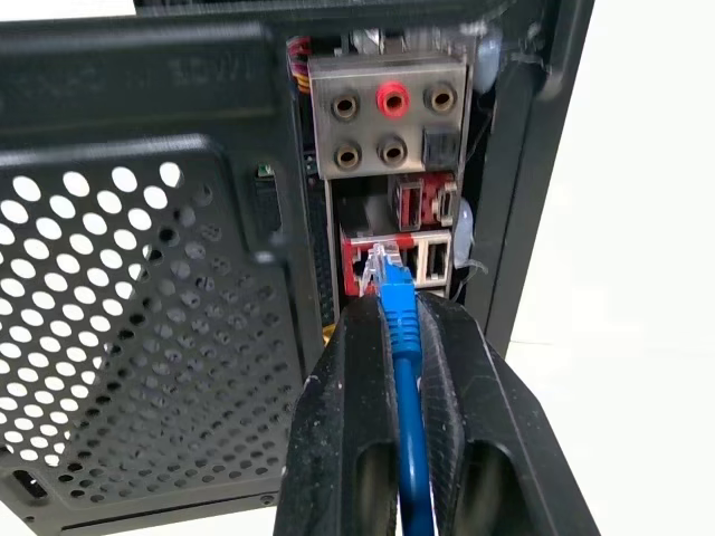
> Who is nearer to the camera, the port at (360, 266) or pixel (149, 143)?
pixel (149, 143)
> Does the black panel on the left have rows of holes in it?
Yes, it has many holes.
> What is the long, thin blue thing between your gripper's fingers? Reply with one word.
Cable
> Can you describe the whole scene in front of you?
I'm looking at the back of a black computer case, with a perforated metal panel on the left and a column of connectors to the right of it. My dark gripper is holding a blue cable with a clear plug up near the connectors. The background on the right is plain white.
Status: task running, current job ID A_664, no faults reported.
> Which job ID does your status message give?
The job ID is A_664.
